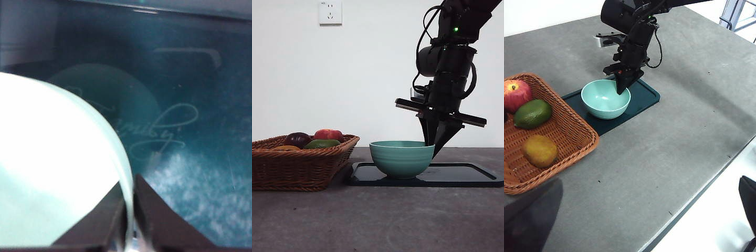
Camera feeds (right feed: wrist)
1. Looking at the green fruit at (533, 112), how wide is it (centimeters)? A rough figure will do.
Something like 5cm.
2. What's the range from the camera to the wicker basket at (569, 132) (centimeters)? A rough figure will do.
The camera is 54cm from the wicker basket at (569, 132).
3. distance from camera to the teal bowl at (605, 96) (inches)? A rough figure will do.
Close to 25in.
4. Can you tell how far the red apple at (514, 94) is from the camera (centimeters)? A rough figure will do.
That's 52cm.
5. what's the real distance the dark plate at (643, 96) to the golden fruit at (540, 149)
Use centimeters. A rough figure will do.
That's roughly 33cm.
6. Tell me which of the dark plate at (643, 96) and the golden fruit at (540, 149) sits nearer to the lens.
The golden fruit, by the look of it.
